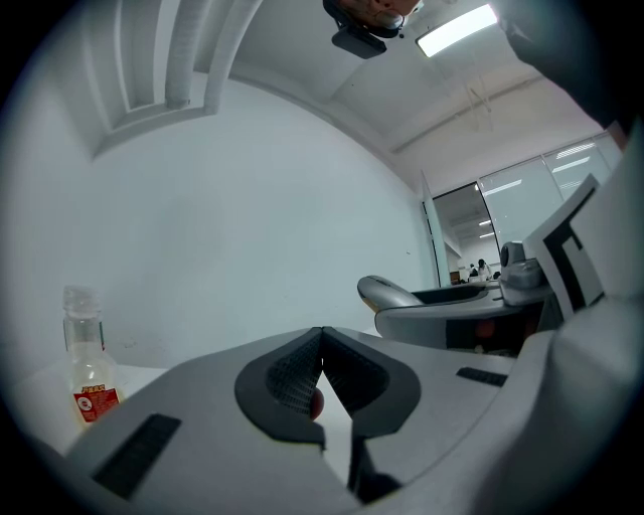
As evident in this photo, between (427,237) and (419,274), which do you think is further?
(427,237)

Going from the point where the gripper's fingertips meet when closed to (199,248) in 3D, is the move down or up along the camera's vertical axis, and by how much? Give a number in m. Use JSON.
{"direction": "up", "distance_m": 0.078}

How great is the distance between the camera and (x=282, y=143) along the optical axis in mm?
780

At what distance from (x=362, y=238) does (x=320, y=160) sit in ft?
2.036

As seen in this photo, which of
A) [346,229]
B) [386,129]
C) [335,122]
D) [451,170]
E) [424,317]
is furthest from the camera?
[386,129]

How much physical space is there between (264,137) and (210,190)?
47.3 centimetres

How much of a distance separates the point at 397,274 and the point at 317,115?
6.203ft

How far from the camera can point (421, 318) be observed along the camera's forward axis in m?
0.087

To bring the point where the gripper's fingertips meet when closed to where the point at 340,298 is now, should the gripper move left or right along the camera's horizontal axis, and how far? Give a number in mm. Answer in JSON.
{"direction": "right", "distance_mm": 92}

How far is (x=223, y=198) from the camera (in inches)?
21.71

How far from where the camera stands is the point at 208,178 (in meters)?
0.519

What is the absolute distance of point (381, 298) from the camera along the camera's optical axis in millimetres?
135

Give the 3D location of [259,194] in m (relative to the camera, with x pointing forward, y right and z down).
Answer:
(0.650, -0.296, -0.285)

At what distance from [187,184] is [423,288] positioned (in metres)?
2.173

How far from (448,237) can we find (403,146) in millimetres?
3523

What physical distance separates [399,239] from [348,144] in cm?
104.6

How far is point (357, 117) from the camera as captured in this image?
1.884 m

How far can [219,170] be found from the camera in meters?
0.552

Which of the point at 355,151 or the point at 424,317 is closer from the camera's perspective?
the point at 424,317

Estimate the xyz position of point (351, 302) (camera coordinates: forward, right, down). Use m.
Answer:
(0.861, 0.171, 0.275)

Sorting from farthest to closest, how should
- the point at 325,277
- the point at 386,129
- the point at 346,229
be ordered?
the point at 386,129
the point at 346,229
the point at 325,277

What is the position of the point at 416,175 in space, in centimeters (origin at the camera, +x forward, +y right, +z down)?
(232.0, 170.0, -146.2)

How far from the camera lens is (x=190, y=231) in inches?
18.08

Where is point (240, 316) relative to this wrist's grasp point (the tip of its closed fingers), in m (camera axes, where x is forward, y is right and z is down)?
(0.406, -0.319, 0.179)

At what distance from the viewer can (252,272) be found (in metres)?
0.576

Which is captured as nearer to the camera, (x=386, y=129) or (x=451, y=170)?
(x=451, y=170)

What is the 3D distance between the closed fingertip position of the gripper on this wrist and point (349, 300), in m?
0.788
